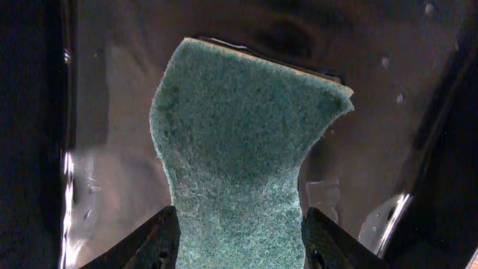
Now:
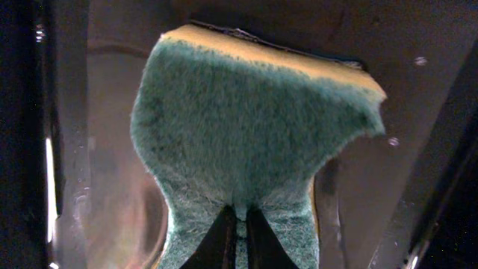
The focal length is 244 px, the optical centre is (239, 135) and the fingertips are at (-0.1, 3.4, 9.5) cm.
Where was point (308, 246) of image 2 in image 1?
[298, 238]
